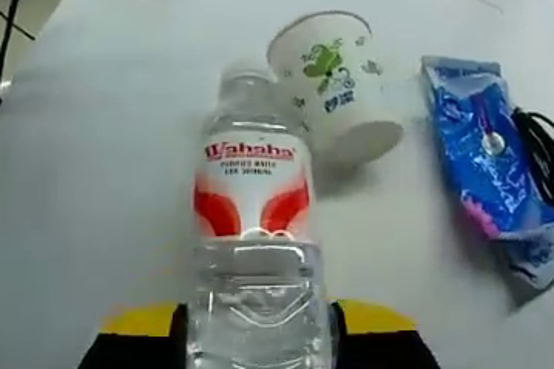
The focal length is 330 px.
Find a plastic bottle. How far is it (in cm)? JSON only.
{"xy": [258, 360], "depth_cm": 8.7}
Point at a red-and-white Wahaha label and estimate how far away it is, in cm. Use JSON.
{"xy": [255, 175], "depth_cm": 12.4}
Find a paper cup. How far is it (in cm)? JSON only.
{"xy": [324, 62], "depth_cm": 17.1}
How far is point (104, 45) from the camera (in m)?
0.25
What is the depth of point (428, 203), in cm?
19.6
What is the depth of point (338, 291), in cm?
16.0
